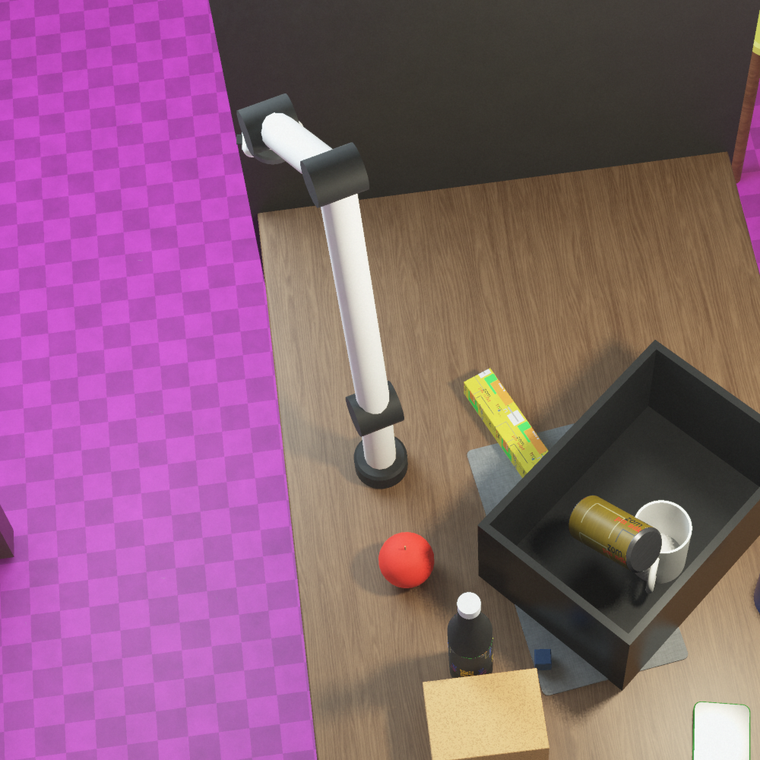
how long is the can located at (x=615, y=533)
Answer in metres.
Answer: 0.13 meters
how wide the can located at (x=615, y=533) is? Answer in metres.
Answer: 0.06 meters
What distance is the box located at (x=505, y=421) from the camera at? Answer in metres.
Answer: 2.80 meters
